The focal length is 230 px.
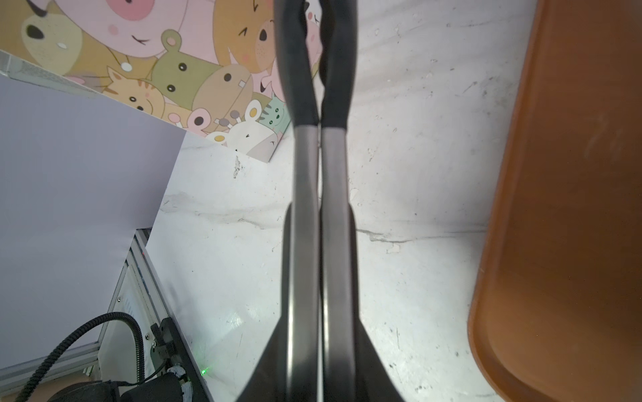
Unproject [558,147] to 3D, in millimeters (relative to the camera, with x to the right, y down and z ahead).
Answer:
(139, -25, 129)

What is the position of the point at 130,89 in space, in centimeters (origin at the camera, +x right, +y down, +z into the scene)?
(-12.7, -6.7, 15.4)

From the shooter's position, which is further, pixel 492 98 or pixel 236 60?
pixel 236 60

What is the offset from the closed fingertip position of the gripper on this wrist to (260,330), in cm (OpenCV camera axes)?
(-6.1, 8.7, 15.1)

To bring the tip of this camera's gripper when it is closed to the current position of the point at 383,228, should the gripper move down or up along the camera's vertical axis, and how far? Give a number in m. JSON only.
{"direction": "up", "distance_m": 0.025}

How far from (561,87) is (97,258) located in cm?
68.9

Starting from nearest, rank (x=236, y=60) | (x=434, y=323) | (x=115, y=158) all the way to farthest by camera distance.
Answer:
(x=434, y=323), (x=236, y=60), (x=115, y=158)

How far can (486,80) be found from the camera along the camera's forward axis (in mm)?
155

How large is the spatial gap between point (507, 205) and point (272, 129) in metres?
0.210

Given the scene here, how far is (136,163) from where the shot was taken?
0.413 m

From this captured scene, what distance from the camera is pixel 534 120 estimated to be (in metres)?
0.136

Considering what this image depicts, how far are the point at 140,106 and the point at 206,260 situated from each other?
0.215 metres

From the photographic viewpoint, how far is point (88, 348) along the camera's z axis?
50.1cm

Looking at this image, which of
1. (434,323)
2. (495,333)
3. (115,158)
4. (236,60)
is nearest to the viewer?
(495,333)

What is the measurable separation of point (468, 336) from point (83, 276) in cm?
64.5

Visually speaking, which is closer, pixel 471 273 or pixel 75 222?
pixel 471 273

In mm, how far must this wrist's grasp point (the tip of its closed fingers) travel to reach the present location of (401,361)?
114

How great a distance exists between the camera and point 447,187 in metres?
0.161

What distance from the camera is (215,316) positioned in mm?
291

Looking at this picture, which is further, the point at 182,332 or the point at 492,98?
the point at 182,332

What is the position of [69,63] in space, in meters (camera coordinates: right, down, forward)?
(-0.144, -0.071, 0.131)

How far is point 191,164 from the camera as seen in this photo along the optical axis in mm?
378

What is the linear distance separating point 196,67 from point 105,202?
0.399 meters

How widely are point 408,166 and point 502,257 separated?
8.1cm

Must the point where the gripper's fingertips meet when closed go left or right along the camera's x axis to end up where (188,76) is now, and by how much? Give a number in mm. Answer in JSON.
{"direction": "left", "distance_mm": 96}

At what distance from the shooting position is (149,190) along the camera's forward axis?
17.71 inches

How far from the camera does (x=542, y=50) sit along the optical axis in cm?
13.8
